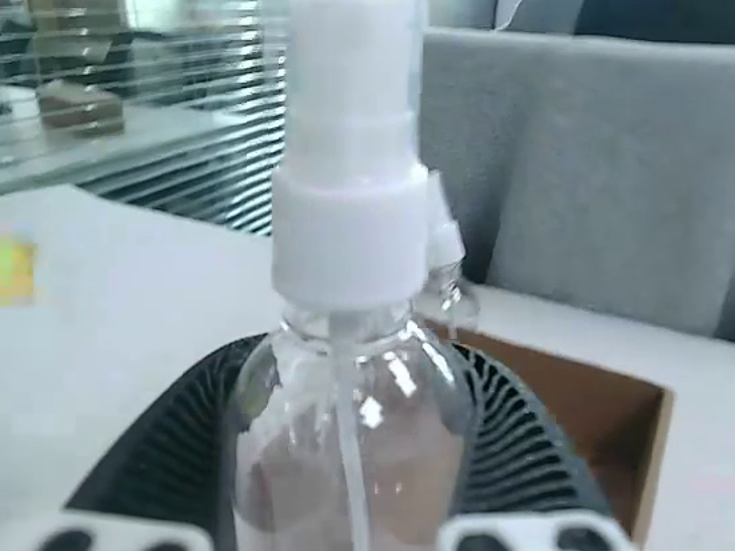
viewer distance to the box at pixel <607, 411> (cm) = 30.7
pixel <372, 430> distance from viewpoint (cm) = 8.9
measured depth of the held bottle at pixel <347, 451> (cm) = 8.9
